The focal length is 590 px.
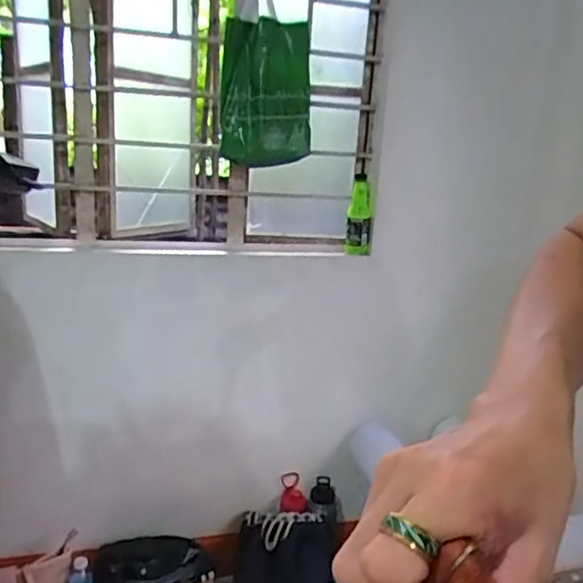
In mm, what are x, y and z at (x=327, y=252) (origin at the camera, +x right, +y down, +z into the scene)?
(94, -99, 1530)

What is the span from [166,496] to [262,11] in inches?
48.82

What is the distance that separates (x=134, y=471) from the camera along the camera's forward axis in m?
1.56

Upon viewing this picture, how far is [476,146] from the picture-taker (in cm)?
163.9

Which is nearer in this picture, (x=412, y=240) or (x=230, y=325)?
(x=230, y=325)

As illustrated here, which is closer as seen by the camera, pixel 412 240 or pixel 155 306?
pixel 155 306

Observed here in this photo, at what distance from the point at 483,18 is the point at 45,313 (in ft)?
4.18

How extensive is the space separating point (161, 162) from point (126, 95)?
19.7cm

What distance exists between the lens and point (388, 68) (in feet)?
4.64

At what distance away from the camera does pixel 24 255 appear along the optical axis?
52.96 inches

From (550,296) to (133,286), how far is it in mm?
1193

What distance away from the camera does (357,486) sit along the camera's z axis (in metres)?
1.68

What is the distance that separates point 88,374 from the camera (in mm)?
1456

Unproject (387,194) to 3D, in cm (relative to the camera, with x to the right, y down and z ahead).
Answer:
(24.9, -25.2, 154.7)

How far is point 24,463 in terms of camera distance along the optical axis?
1431 mm

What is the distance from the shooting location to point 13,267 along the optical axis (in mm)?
1349

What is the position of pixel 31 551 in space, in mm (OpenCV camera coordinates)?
(-663, 663, 1499)

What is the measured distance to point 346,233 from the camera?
1.56 meters

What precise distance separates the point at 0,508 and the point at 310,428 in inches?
31.89

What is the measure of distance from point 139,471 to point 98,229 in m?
0.64

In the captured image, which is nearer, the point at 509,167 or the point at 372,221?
the point at 372,221
